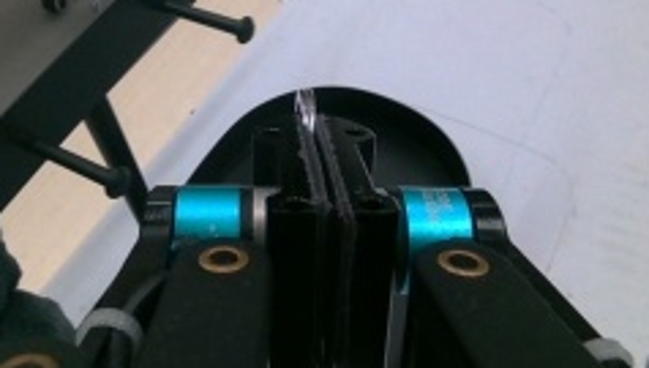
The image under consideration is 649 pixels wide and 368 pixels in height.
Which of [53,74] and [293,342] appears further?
[53,74]

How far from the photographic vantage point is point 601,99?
39.8 cm

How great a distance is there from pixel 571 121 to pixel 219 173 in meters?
0.222

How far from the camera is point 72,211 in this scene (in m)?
0.380

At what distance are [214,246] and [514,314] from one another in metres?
0.035

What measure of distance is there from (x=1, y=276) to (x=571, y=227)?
0.958ft

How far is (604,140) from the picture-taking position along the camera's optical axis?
38.1 cm

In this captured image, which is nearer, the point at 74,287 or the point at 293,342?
the point at 293,342

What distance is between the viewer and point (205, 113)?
0.400m

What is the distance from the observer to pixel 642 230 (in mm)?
349

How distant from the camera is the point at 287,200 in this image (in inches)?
3.39

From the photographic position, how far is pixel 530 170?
371 millimetres

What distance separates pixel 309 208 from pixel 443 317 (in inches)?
1.00

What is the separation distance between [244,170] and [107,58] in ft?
0.616

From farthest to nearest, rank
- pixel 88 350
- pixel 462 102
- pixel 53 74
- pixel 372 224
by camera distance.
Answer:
pixel 462 102, pixel 53 74, pixel 372 224, pixel 88 350

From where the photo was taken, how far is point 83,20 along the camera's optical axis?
1400 mm

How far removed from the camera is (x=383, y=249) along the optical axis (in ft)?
0.275

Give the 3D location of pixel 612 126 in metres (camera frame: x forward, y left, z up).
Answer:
(0.387, -0.176, 0.036)

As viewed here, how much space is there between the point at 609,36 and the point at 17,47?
1356 millimetres

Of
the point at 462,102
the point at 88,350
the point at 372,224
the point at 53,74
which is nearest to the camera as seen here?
the point at 88,350

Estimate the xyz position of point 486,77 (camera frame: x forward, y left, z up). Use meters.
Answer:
(0.410, -0.108, 0.072)

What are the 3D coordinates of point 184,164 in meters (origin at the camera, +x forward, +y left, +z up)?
(0.379, 0.092, 0.012)
